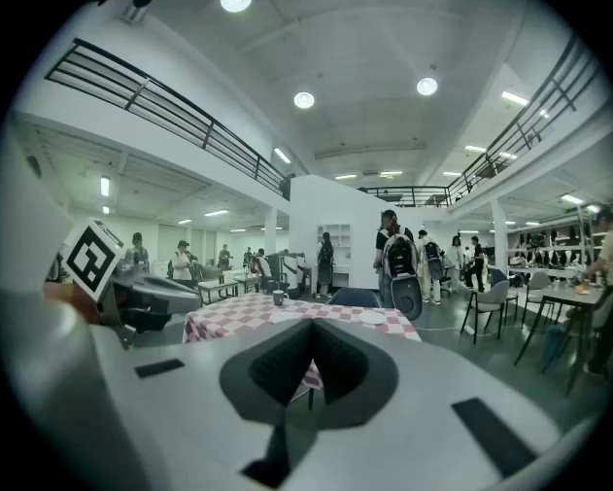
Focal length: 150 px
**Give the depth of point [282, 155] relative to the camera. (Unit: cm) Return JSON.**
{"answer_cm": 481}

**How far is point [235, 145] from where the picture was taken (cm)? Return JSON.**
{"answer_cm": 276}

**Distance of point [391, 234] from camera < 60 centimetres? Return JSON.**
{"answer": false}

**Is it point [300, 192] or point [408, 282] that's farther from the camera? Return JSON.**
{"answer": "point [300, 192]"}

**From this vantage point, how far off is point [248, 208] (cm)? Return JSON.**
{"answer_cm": 447}

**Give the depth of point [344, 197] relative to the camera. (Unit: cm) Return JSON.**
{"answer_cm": 404}

